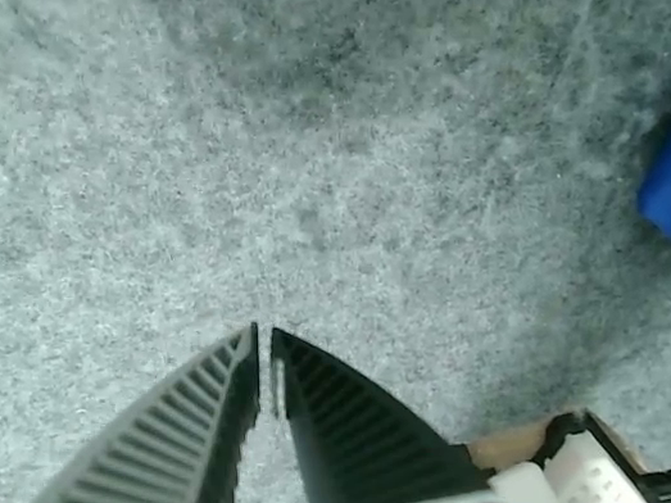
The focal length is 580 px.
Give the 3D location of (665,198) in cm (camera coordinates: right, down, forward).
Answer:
(9.8, -1.6, 17.7)

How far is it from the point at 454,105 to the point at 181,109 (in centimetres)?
7.8

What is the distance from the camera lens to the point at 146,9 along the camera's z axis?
144 millimetres

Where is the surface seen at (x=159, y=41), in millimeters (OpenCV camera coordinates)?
(-46, -55, 149)

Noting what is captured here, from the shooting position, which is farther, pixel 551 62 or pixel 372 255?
pixel 372 255

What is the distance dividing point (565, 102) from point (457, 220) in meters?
0.047

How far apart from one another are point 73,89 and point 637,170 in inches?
6.75

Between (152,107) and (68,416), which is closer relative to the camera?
(152,107)

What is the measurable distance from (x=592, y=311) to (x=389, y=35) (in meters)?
0.127

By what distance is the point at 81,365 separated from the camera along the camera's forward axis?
0.196 meters

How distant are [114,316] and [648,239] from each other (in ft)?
0.600

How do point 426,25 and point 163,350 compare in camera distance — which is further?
point 163,350

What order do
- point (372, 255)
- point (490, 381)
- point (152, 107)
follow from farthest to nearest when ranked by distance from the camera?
point (490, 381) → point (372, 255) → point (152, 107)

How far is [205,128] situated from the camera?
16.2 centimetres

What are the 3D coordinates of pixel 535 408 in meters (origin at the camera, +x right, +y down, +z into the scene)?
(0.078, 0.061, 0.232)

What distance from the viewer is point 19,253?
0.565ft

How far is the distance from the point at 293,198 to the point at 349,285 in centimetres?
3.7

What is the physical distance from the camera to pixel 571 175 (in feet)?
0.614

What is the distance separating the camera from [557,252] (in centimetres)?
20.1

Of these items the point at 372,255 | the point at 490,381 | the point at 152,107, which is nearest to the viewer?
the point at 152,107

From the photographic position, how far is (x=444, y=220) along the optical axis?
0.187 meters

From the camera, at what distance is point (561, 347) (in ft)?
0.728

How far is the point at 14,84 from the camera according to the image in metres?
0.148
